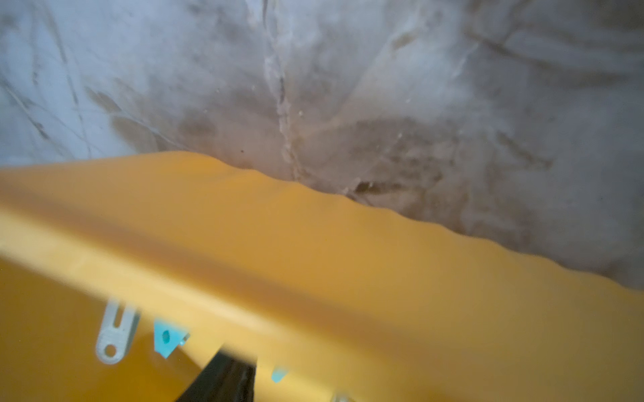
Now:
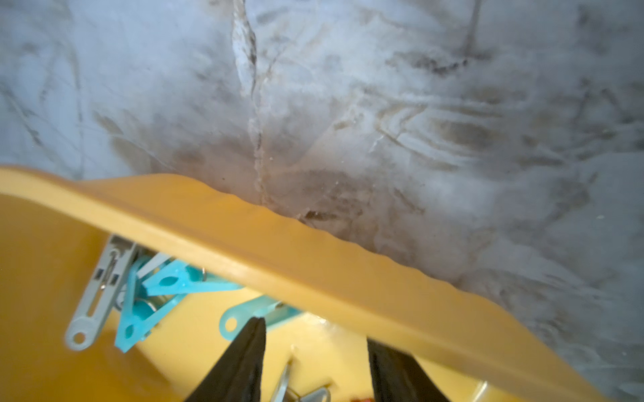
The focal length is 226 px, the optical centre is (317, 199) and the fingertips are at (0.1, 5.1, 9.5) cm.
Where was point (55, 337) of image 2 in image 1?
[87, 352]
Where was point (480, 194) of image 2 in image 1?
out of view
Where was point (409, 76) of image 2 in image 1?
out of view
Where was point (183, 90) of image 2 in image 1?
[176, 35]
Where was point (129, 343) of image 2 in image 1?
[169, 348]
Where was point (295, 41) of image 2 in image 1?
out of view
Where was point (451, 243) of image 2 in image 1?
[601, 211]
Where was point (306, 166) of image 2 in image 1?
[352, 117]
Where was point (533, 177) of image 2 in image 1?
out of view
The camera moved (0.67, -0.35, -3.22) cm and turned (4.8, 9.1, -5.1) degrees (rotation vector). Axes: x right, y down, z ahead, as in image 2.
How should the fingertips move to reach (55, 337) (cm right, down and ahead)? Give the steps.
Match in image 1: (87, 352)
Lens distortion: small
Without the rotation = (87, 352) rotated by (-4.8, -9.1, 5.1) degrees = (-42, 391)
Shift in x = -42 - 55 = -97 px
Pixels from centre = -42 - 317 = -359 px
Depth = (focal length × move right - pixels from centre × move ahead) / shift = (226 × 0.67 - (-359) × (-3.22)) / (-97) = (151.42 - 1155.98) / (-97) = -1004.56 / (-97) = 10.4 cm
Right of the camera ≈ -12.1 cm
Down from the camera ≈ 6.0 cm
Offset = (right, down, depth) - fingertips = (-12.1, 6.0, 10.4) - (0.1, 5.1, 9.5) = (-12.2, 0.9, 0.9) cm
Between the fingers? no
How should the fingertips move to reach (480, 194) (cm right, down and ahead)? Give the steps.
Match in image 1: out of view, so can't triangulate
Depth ≈ 10.6 cm
Right of the camera = (x - centre x) × depth / focal length = (480 - 317) × 10.6 / 226 = 7.6 cm
Down from the camera = (y - centre y) × depth / focal length = (194 - 199) × 10.6 / 226 = -0.2 cm
Offset = (right, down, depth) - fingertips = (7.6, -0.2, 10.6) - (0.1, 5.1, 9.5) = (7.5, -5.3, 1.1) cm
Between the fingers? no
